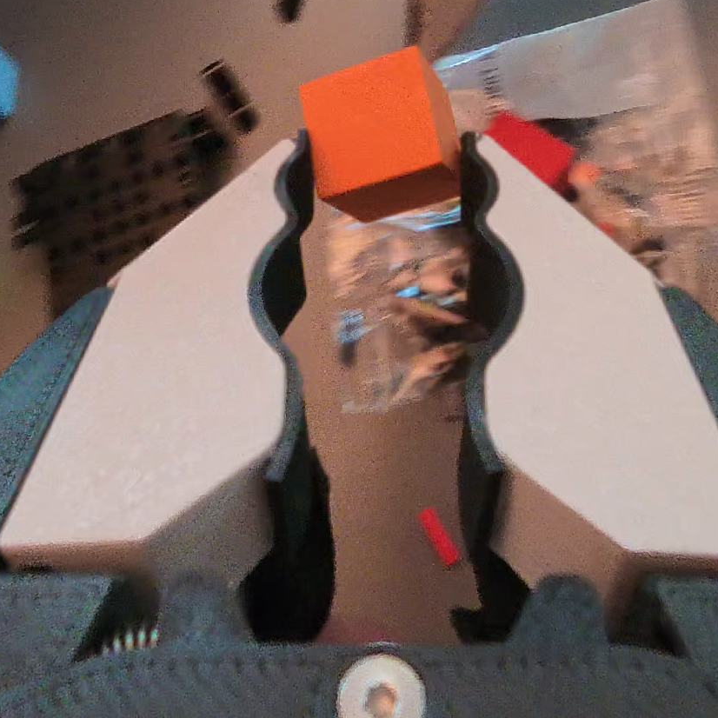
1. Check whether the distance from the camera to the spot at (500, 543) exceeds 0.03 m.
yes
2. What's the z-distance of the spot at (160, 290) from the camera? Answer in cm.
9.4 cm
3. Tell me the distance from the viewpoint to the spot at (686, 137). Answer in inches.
8.4 in
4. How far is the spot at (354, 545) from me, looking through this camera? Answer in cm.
22.3 cm
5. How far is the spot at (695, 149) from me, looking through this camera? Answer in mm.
212 mm
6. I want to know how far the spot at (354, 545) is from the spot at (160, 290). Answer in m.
0.145 m
